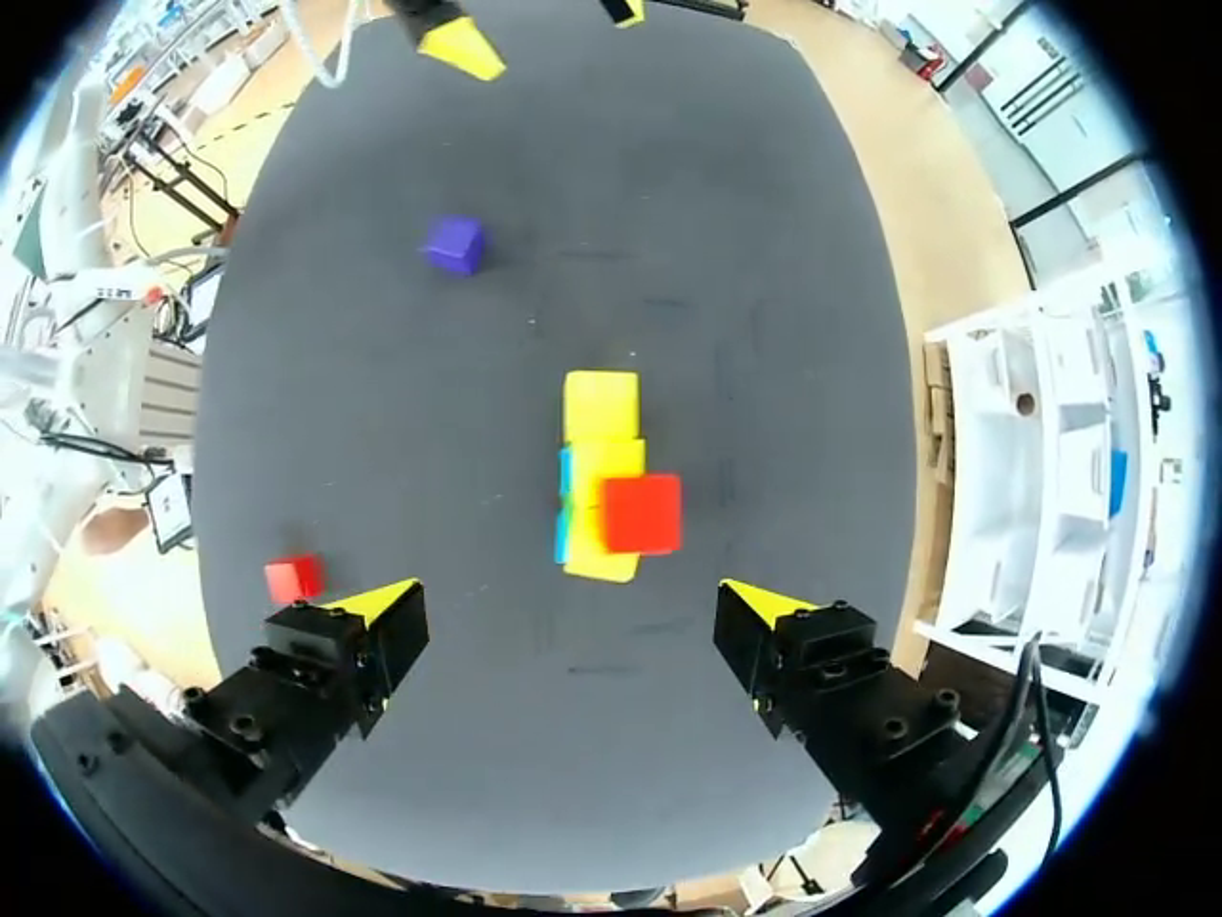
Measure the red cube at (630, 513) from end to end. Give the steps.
Real size ≈ 3.0 cm
Endpoints: (602, 513), (680, 513)
Apparent size = 680 - 602 = 78 px
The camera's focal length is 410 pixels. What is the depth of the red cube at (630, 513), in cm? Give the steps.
Distance from the camera = focal length · real size / apparent size = 410 · 3.0 / 78 = 15.8 cm
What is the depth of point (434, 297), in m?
0.26
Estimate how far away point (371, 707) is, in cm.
6.2
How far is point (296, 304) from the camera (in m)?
0.26
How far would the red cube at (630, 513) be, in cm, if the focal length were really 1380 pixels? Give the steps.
Distance from the camera = focal length · real size / apparent size = 1380 · 3.0 / 78 = 53.1 cm
